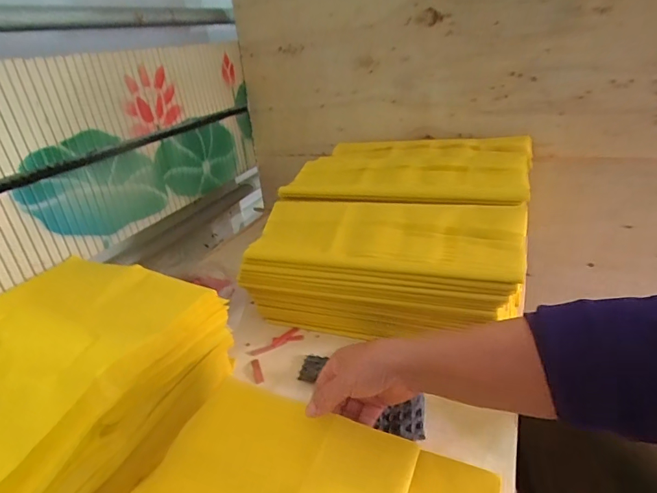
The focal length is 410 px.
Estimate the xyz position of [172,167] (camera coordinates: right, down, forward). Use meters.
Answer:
(-0.308, -0.155, 0.814)

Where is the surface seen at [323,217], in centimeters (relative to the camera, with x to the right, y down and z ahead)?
(-0.7, -4.2, 60.7)

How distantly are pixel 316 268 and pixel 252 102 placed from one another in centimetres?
61.1

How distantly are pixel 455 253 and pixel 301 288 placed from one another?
8.39 inches

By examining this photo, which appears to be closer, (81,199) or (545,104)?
(81,199)

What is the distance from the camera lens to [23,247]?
0.564m

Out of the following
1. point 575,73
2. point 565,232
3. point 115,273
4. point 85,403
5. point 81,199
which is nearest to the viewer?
point 85,403

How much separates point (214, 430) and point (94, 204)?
437mm

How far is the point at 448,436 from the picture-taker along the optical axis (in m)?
0.450

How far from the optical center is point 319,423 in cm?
40.7

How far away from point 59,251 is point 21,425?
13.07 inches

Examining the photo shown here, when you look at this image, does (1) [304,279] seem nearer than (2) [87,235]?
Yes

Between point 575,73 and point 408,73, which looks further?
point 408,73

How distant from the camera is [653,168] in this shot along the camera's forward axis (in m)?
0.749

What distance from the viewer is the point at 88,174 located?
2.135 feet

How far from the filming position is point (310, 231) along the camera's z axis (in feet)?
1.936

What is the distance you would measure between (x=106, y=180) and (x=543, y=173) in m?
0.796

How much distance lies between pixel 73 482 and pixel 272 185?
825mm

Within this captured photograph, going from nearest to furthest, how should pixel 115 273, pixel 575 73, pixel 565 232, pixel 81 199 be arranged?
pixel 115 273 → pixel 81 199 → pixel 575 73 → pixel 565 232

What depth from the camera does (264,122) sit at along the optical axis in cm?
101.1

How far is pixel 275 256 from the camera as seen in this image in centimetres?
57.8

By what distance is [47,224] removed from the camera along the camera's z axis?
1.953 feet

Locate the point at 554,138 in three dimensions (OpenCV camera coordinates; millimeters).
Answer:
(426, -203, 776)
